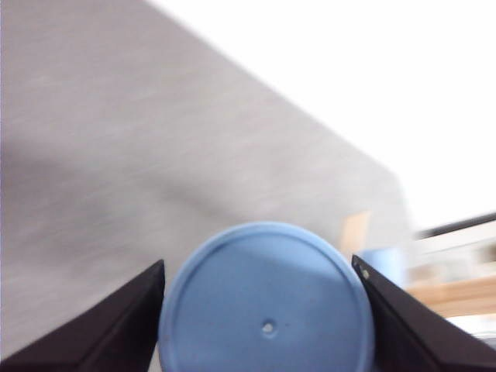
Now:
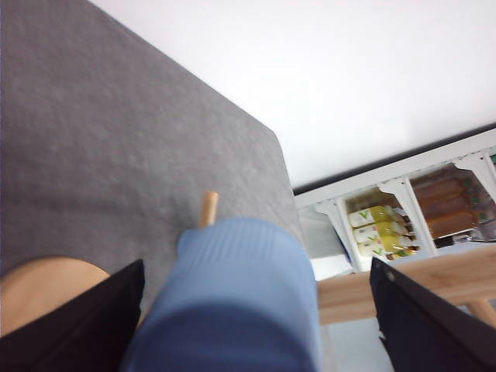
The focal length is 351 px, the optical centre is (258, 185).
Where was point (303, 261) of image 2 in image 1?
moved
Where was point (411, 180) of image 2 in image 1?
out of view
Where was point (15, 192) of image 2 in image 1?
[208, 211]
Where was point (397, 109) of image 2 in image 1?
out of view
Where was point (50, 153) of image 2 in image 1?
[227, 185]
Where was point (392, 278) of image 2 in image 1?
on the gripper
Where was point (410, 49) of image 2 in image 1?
out of view
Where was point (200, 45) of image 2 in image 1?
[329, 98]
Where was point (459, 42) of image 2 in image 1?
out of view
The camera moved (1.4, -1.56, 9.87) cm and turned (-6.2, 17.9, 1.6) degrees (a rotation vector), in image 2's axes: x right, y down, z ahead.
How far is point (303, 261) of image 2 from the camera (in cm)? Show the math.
Same point in image 1: it moved, so can't triangulate
Depth ≈ 12.4 cm
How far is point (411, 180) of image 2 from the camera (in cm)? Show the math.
Same point in image 1: out of view, so can't triangulate
Depth ≈ 166.0 cm
